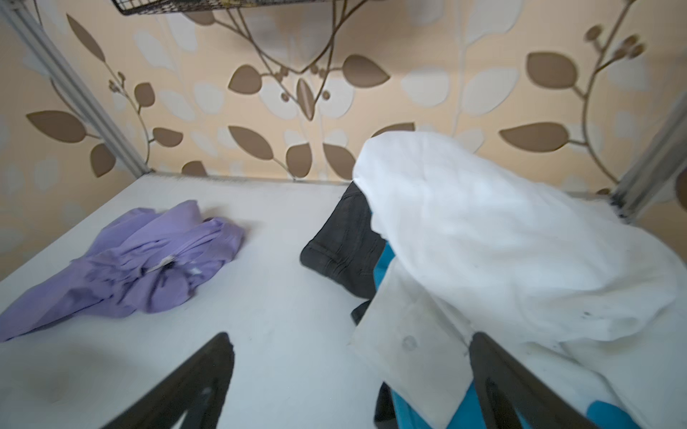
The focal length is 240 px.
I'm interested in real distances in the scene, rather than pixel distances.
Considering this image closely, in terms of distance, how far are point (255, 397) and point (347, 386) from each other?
108mm

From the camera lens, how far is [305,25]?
39.7 centimetres

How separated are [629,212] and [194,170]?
968 millimetres

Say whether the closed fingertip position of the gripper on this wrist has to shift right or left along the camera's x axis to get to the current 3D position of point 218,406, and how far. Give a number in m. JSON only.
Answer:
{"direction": "left", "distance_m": 0.047}

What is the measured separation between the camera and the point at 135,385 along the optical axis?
0.30 meters

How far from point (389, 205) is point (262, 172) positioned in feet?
1.55

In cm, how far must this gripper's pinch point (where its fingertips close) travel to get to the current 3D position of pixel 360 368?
23.4

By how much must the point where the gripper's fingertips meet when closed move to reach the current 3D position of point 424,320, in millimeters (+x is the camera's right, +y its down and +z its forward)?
(70, 44, 124)

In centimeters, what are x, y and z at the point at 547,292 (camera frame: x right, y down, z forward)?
(14.7, 5.8, 17.9)

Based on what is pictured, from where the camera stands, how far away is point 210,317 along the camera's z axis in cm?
35.7

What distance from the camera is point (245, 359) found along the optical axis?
0.31 metres

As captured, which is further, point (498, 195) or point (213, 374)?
point (498, 195)

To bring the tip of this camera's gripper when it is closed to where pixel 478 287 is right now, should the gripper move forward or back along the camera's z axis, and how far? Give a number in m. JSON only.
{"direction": "forward", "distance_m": 0.096}

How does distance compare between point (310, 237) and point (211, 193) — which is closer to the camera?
point (310, 237)

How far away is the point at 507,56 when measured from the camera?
0.36 metres

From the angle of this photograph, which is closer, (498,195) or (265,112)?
(498,195)

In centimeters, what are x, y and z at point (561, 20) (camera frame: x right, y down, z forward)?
(28.2, -23.5, 32.0)

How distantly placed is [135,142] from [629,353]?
982 mm

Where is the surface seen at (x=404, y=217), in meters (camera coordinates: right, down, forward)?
(0.053, 0.008, 0.232)

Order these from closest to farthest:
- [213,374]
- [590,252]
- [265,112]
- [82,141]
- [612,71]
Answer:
[213,374]
[590,252]
[612,71]
[265,112]
[82,141]

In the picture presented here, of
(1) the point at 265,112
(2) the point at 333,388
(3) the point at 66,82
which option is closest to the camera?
(2) the point at 333,388

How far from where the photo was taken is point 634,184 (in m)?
0.41

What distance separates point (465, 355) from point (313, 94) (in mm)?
447

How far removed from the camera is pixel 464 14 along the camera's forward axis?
1.118 ft

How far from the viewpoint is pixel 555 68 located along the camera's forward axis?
1.153ft

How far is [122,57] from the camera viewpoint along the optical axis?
0.52m

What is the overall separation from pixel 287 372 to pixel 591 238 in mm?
337
